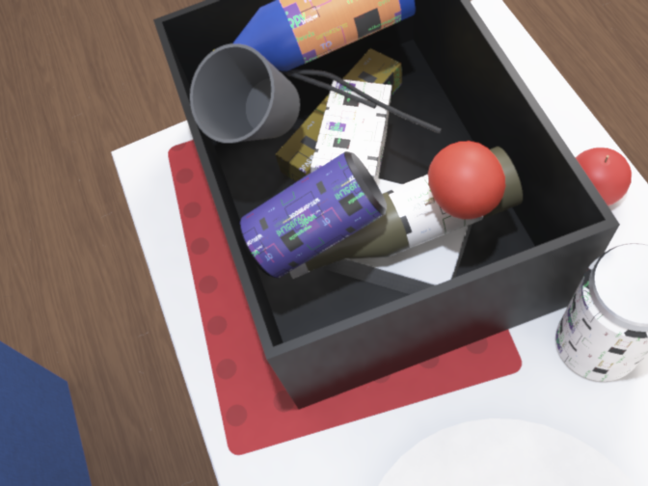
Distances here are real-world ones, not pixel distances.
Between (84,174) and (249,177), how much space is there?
932mm

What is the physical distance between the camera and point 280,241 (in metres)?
0.599

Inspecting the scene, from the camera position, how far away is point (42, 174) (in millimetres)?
1629

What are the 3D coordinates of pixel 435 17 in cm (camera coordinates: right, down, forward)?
(12.4, -25.1, 77.3)

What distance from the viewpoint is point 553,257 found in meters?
0.570

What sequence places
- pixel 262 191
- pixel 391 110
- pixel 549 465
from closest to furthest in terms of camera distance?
pixel 549 465 < pixel 391 110 < pixel 262 191

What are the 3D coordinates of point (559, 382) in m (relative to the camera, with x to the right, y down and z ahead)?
(0.227, 0.135, 0.676)

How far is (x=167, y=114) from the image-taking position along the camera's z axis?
166.5 centimetres

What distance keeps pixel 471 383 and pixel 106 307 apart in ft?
3.204

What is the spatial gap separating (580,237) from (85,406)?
110.0 cm

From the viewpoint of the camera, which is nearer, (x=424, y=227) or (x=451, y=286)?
(x=451, y=286)

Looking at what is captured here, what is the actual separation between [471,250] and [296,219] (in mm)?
237

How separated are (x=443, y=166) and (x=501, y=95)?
0.131m

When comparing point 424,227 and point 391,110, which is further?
point 391,110

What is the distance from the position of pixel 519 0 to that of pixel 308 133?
44.28 inches

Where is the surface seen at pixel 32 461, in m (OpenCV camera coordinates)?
(-0.468, 0.351, 1.087)

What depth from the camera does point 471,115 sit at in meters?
0.779

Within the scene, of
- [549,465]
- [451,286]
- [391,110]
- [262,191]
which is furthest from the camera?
[262,191]

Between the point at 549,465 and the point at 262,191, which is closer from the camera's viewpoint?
the point at 549,465

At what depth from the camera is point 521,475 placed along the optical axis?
2.085ft

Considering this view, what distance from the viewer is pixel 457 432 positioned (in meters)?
0.648

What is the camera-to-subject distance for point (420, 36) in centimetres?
84.8

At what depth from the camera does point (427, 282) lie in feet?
2.247
